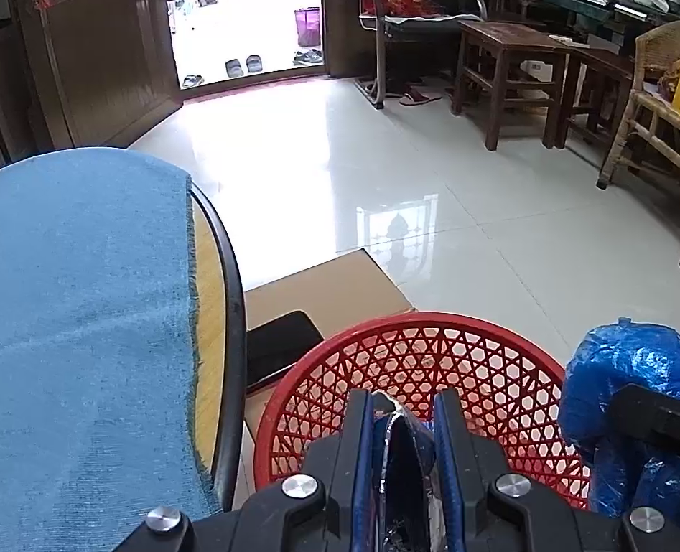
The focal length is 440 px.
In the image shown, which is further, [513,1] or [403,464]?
[513,1]

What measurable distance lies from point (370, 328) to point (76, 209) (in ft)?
1.193

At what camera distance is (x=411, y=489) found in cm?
10.4

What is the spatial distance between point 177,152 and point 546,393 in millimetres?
1976

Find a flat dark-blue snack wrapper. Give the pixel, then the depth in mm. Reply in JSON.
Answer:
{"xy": [396, 522], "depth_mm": 100}

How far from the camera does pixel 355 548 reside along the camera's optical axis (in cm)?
6.3

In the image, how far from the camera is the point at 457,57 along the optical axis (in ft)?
7.296

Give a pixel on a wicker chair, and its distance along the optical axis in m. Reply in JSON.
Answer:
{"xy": [678, 123], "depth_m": 1.094}

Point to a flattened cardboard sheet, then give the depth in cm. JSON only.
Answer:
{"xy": [320, 286], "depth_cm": 56.0}

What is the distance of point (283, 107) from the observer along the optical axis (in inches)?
87.61

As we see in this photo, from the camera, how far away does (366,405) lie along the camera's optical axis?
0.338ft

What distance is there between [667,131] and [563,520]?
1.743m

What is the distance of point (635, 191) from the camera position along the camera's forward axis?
151.7cm

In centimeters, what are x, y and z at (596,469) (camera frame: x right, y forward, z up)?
(9.9, 14.1, -7.7)

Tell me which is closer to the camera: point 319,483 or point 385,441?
point 319,483

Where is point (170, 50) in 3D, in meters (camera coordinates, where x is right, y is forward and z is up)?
(-1.014, 2.181, 1.288)

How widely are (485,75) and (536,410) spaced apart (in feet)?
6.142

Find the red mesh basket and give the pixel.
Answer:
(421, 343)

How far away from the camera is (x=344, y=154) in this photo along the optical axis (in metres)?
1.769

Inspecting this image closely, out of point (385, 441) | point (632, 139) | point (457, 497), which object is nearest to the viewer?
point (457, 497)

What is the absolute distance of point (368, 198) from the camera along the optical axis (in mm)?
1518
